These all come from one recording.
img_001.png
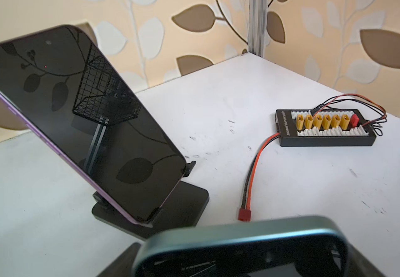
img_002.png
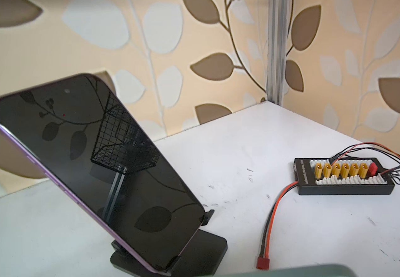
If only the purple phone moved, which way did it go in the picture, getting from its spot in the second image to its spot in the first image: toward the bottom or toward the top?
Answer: Toward the top.
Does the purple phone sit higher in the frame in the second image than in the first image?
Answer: No.
